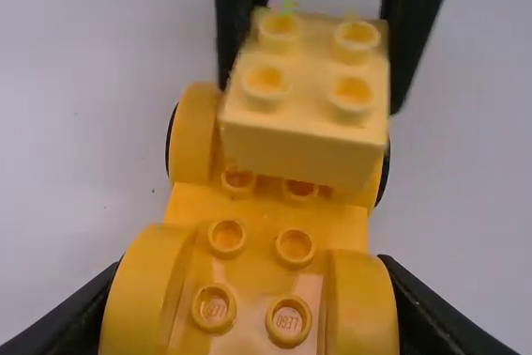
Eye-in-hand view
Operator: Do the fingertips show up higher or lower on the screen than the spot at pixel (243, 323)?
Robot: higher
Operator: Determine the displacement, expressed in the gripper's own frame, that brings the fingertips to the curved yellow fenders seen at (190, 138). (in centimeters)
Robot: left 1.5, up 3.2, forward 1.7
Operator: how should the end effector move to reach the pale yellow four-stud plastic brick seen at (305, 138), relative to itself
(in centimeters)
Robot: right 1.1, up 4.2, back 0.4
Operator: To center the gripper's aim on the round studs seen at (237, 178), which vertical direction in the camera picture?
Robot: up
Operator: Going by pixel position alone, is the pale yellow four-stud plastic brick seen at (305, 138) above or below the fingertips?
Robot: above
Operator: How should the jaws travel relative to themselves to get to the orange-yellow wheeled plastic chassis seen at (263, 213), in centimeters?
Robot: right 0.4, up 1.7, forward 0.6
